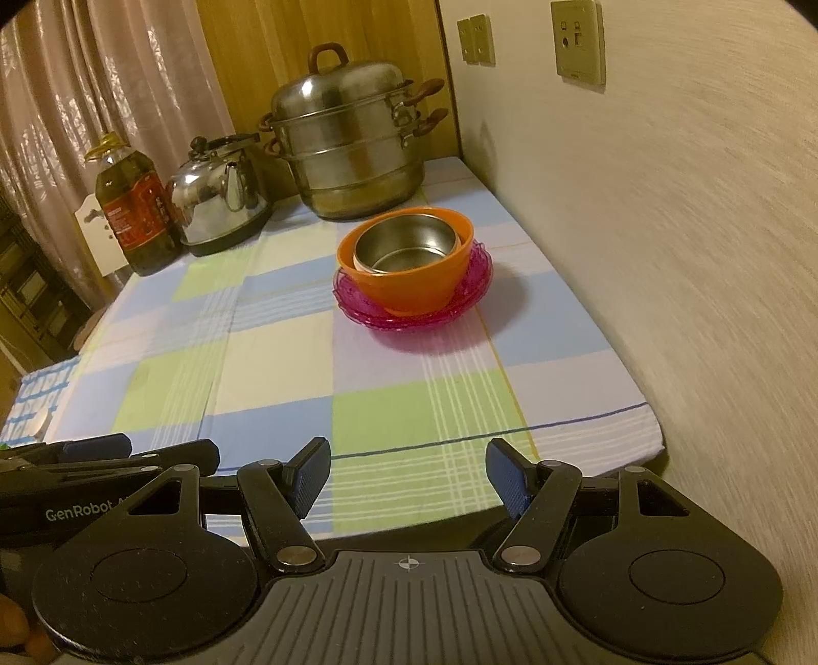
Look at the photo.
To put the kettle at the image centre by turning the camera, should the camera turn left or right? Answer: left
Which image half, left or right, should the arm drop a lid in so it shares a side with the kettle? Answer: left
